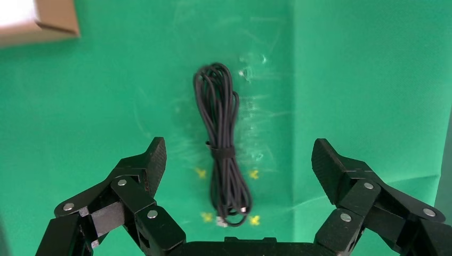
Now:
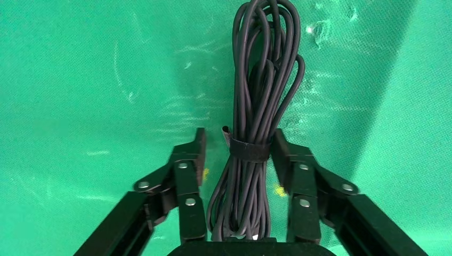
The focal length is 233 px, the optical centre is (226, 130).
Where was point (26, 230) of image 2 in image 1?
hidden
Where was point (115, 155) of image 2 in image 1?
hidden
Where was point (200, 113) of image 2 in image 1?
[191, 136]
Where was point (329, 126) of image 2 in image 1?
[270, 126]
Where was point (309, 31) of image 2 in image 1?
[241, 74]
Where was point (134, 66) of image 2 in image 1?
[147, 117]
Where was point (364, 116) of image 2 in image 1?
[290, 115]
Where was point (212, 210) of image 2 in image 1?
[213, 195]
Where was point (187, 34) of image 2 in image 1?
[172, 93]
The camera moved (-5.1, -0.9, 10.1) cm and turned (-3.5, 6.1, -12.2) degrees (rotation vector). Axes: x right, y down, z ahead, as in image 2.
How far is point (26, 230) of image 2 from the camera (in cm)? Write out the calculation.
Match in image 1: hidden, so can't triangulate
Depth by eye: about 21.6 cm
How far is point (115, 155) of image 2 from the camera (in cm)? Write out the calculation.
Match in image 1: hidden, so can't triangulate
Depth by eye: about 18.7 cm
